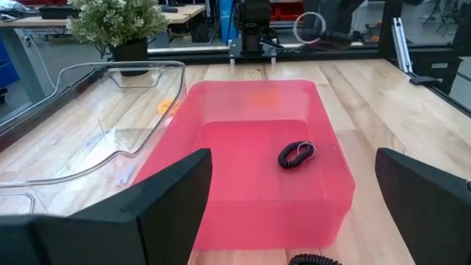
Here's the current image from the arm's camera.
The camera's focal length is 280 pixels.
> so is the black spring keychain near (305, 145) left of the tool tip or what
no
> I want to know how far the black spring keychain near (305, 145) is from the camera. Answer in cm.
38.1 centimeters
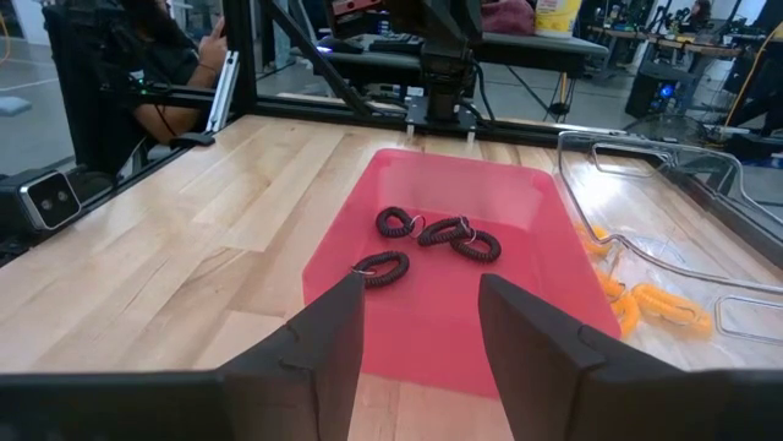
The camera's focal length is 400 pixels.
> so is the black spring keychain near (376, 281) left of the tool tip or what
yes
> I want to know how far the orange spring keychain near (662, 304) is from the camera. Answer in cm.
32.7 centimeters
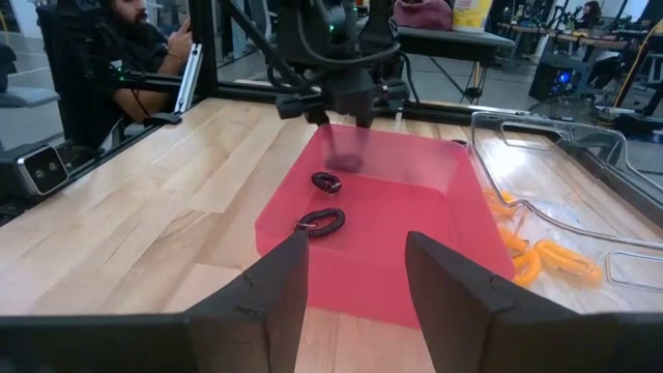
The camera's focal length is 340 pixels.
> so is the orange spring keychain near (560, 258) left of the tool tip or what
no
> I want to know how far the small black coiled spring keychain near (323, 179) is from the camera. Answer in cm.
41.4 centimeters
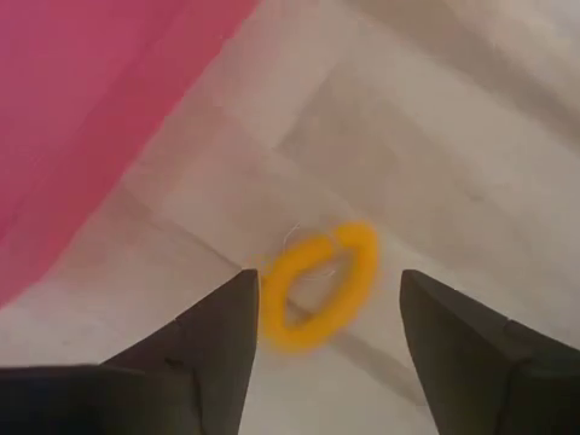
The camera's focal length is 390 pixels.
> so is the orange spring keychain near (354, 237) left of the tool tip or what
no
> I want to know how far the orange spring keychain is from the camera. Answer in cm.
17.6 centimeters
